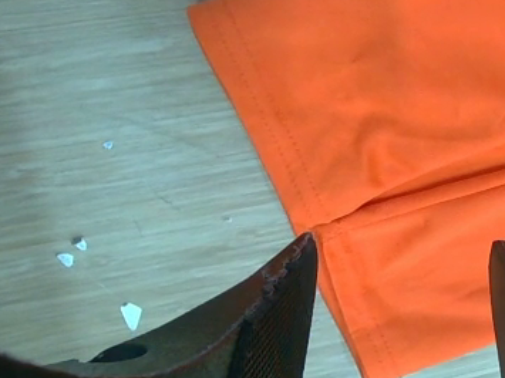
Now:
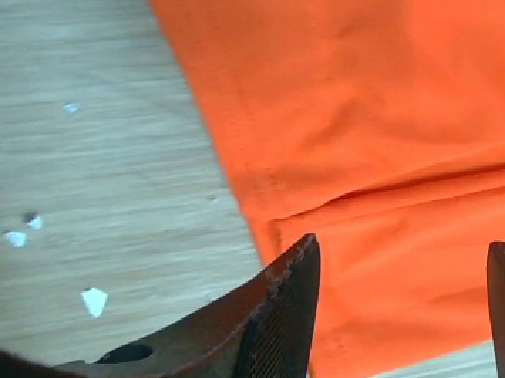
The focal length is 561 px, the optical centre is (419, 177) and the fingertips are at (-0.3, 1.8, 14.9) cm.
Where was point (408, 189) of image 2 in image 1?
[431, 191]
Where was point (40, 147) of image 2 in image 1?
[84, 179]
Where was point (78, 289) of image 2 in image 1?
[118, 304]
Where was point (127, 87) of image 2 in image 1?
[151, 125]
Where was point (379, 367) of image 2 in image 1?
[424, 361]
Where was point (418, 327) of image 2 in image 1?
[456, 321]
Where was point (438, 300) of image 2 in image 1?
[471, 295]
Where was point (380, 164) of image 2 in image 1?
[402, 168]
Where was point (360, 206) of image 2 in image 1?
[390, 208]
